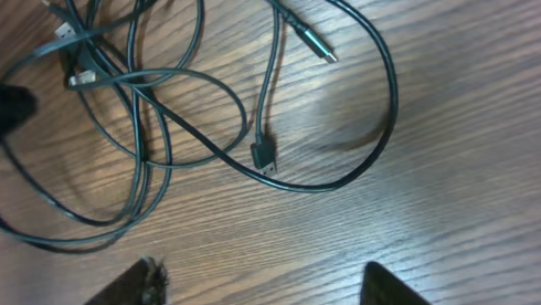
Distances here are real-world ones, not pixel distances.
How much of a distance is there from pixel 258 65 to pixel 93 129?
15.2 cm

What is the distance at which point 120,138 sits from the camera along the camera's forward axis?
287 millimetres

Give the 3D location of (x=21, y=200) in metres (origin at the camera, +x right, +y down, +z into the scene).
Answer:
(-0.236, 0.046, 0.336)

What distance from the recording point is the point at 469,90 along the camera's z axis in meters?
0.214

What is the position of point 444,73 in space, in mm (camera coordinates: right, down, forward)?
(104, -47, 214)

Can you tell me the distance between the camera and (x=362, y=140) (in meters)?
0.238

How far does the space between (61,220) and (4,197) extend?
65 mm

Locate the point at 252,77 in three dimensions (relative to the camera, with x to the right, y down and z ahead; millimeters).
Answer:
(-13, -51, 245)

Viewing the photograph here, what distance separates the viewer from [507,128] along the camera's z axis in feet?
0.704

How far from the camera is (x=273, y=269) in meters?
0.286

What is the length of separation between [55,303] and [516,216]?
0.418 meters

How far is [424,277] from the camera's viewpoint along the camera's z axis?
256mm

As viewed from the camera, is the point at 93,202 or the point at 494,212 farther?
the point at 93,202

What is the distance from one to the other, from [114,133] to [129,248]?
105mm

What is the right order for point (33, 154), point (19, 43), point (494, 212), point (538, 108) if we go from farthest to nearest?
point (33, 154) > point (19, 43) > point (494, 212) > point (538, 108)

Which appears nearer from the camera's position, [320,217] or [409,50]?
[409,50]

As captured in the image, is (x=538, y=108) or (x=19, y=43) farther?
(x=19, y=43)

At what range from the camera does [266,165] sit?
10.08 inches

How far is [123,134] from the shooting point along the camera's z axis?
0.936 ft

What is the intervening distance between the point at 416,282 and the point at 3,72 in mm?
370

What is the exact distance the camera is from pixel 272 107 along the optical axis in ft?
0.813

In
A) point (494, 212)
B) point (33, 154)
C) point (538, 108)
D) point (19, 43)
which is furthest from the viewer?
point (33, 154)

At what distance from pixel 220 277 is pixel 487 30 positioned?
0.261m
